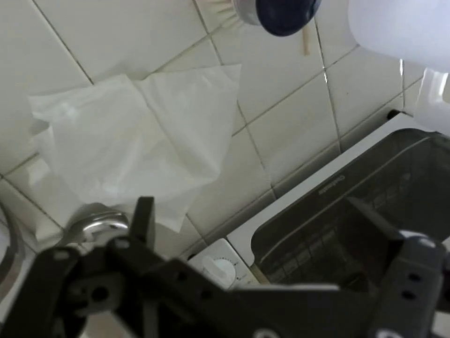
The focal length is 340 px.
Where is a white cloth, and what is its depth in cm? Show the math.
Location: (133, 141)
Edges: (46, 162), (229, 145)
Size in pixels = sqrt((229 - 46)**2 + (162 - 145)**2) = 184 px
Physical size ~ 18.1 cm
Depth = focal length * physical size / size in pixels = 340 * 18.1 / 184 = 33.4 cm
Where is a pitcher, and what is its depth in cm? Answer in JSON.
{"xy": [419, 33], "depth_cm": 29.9}
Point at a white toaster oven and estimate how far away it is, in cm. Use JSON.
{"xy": [320, 211], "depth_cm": 39.9}
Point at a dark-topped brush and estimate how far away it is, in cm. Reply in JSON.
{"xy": [287, 14], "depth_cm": 24.9}
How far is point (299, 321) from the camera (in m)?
0.084
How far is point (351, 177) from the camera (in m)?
0.411
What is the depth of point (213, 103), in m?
0.339
